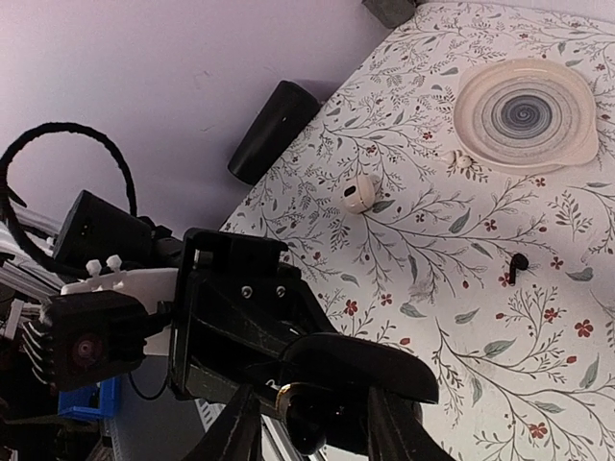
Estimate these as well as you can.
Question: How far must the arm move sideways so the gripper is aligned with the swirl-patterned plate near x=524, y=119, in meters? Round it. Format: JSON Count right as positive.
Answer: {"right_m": 0.26}

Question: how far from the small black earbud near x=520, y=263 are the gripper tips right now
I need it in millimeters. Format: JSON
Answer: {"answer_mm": 263}

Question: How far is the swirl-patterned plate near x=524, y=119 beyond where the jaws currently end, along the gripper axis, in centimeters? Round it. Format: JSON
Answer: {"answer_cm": 28}

